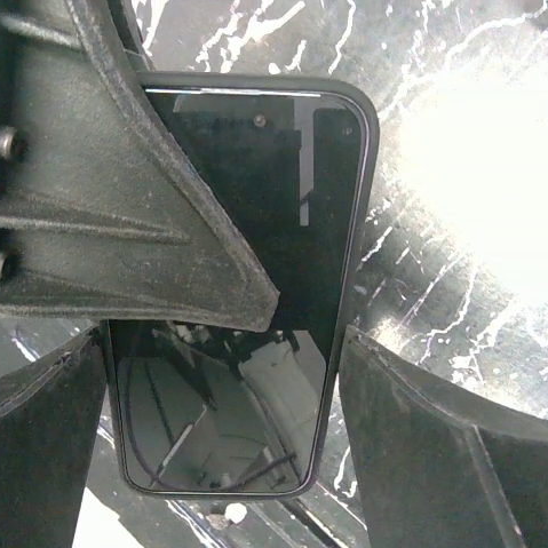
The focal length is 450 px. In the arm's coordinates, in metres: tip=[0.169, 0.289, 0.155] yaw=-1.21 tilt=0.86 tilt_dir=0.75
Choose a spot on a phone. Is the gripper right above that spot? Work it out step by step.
Phone: pixel (221, 411)
Going straight down, the gripper lands at: (223, 337)
Gap right in the picture ~ -0.001 m
Gap up in the picture ~ -0.025 m
Picture right, in the arm's axes = (cos(yaw), sin(yaw)) = (cos(-1.21), sin(-1.21)) = (0.353, -0.936)
Picture up, in the arm's axes = (-sin(yaw), cos(yaw)) = (0.936, 0.353)
Move = gap right * picture right + gap up * picture up = -0.001 * (0.353, -0.936) + (-0.025) * (0.936, 0.353) = (-0.024, -0.008) m
Goal = tip + move = (0.169, 0.289) + (-0.024, -0.008) = (0.145, 0.281) m
Distance to move = sqrt((-0.024)**2 + (-0.008)**2) = 0.025 m
Lined up (within 0.02 m)? 0.025 >= 0.02, so no
